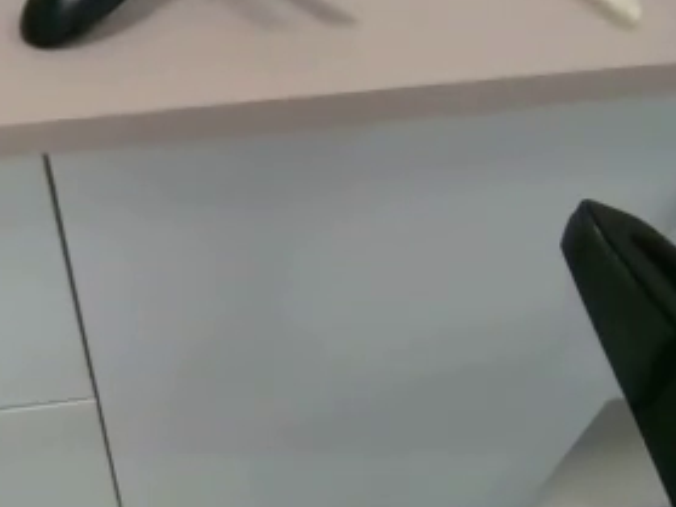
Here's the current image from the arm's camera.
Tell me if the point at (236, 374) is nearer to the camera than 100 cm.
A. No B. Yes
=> B
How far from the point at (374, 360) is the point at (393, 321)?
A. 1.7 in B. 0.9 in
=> A
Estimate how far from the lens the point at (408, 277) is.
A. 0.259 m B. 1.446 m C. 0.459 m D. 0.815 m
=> C
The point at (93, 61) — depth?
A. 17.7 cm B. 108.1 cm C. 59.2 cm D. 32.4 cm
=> D
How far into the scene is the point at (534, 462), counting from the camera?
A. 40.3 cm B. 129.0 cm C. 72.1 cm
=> C
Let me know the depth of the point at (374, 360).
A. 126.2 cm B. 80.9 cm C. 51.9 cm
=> C
